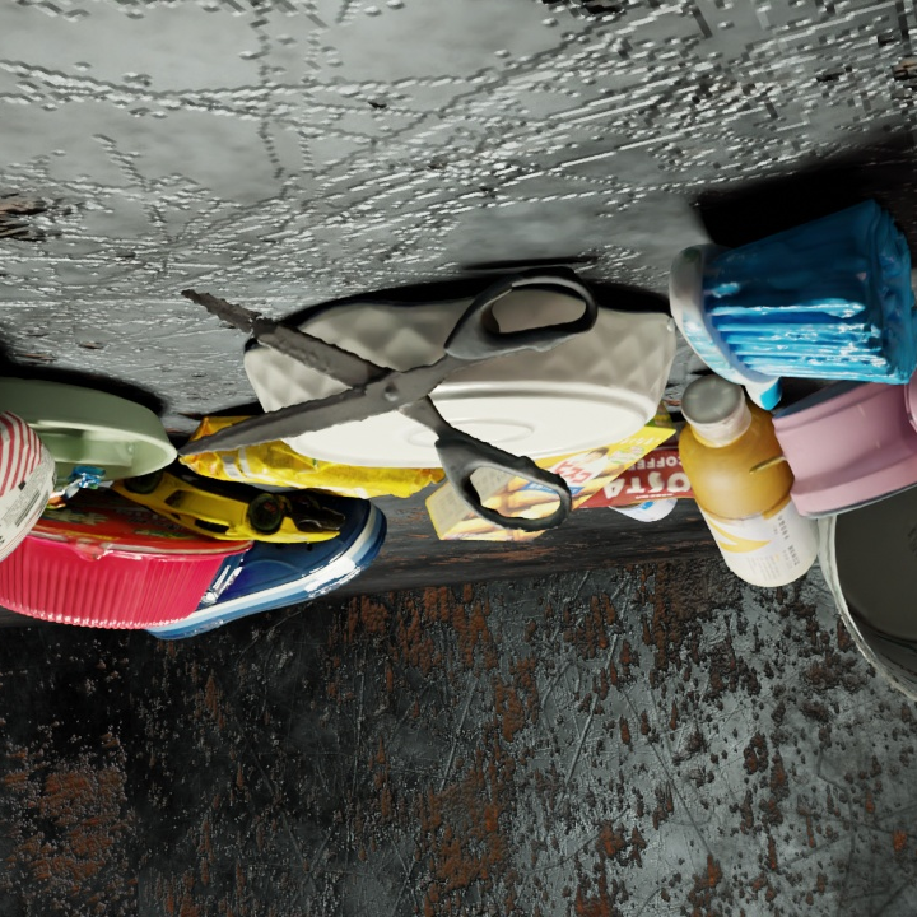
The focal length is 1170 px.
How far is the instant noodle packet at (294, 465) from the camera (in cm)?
69.7
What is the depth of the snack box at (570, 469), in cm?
72.2
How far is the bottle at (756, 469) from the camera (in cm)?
74.5
